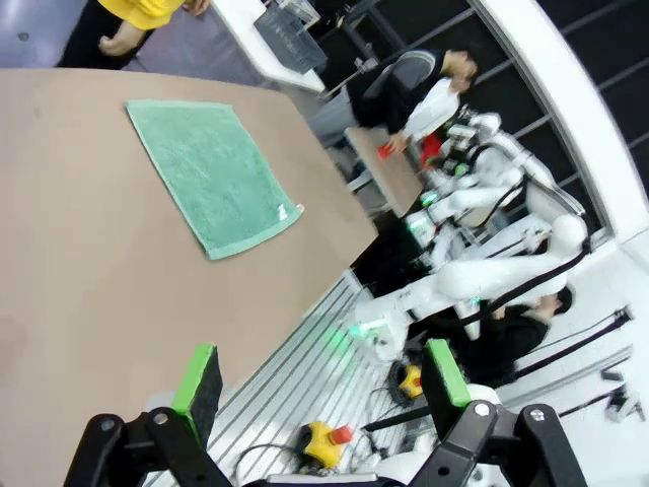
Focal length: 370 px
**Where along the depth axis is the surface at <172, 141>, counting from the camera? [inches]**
24.2

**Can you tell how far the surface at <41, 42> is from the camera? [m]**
1.358

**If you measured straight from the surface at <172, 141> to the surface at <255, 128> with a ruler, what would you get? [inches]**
12.5

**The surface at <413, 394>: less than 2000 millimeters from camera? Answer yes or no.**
yes

